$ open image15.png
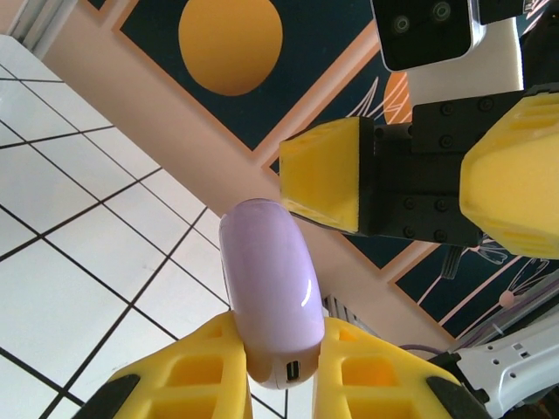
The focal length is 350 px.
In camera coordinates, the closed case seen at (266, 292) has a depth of 74 millimeters.
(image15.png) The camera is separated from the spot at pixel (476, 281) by 694 millimeters.
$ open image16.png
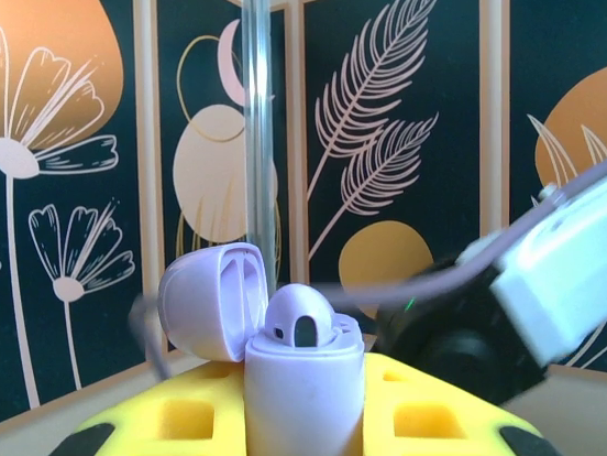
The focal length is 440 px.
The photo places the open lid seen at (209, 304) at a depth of 74 millimeters.
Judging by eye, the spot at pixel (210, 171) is 769 millimeters from the camera.
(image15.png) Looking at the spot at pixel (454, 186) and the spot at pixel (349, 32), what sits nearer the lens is the spot at pixel (454, 186).
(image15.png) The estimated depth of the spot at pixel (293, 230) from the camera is 83 millimeters.
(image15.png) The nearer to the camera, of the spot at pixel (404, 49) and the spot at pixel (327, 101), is the spot at pixel (404, 49).
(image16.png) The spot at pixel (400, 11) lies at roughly 708 millimeters from the camera.
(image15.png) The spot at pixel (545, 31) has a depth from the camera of 189 millimeters.
